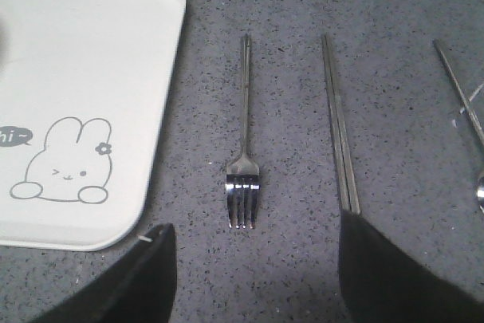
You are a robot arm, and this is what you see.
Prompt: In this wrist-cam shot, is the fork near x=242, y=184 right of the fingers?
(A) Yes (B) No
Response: (B)

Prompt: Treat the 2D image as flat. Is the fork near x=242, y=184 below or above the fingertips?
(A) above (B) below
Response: (A)

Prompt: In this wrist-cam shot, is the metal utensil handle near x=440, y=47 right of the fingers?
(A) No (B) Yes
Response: (B)

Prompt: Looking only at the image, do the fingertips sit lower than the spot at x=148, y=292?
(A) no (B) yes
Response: (A)

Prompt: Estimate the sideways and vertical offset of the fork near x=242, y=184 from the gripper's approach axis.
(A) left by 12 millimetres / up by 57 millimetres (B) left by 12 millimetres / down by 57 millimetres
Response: (B)

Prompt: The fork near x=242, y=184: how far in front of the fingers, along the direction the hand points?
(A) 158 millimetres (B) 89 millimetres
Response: (A)

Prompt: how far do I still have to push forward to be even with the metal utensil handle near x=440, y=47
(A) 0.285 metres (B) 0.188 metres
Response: (A)

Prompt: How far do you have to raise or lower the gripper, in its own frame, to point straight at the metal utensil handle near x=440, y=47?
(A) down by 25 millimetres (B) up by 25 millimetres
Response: (B)

